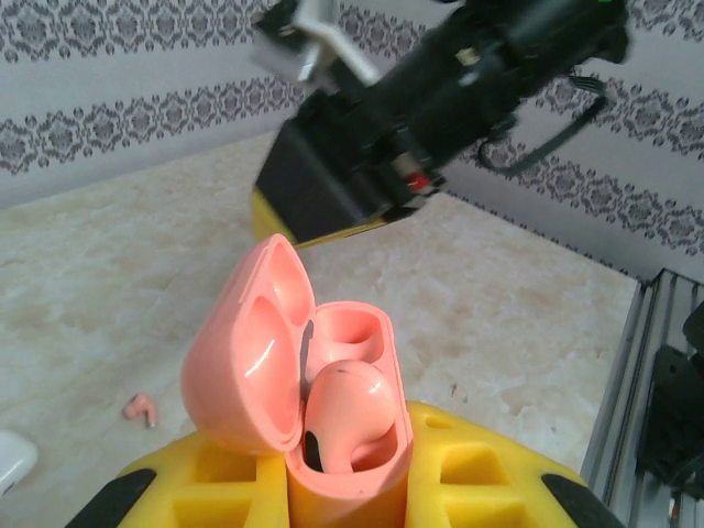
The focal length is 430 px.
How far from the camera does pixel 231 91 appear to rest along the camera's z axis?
77.8 cm

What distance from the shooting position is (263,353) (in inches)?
2.79

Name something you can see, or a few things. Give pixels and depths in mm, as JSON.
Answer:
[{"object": "salmon-red charging case", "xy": [330, 440], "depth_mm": 67}]

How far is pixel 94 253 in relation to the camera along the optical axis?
51.2cm

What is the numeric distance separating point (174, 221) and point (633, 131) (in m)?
0.675

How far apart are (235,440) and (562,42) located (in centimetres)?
20.5

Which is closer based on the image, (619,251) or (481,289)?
(481,289)

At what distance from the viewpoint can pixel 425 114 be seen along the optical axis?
197 millimetres

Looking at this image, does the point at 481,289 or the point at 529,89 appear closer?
the point at 529,89

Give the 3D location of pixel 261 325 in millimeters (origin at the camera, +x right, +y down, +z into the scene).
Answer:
(-14, 10, 74)

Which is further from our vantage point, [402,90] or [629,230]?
[629,230]

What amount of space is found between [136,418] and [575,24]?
39.8 centimetres

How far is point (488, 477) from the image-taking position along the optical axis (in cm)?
6.7

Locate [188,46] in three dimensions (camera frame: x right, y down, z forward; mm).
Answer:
(-245, -347, 673)

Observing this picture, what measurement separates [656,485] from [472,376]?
0.181 meters

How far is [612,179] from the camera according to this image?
0.677 metres

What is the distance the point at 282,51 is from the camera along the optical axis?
220 millimetres

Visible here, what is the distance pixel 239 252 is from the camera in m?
0.557
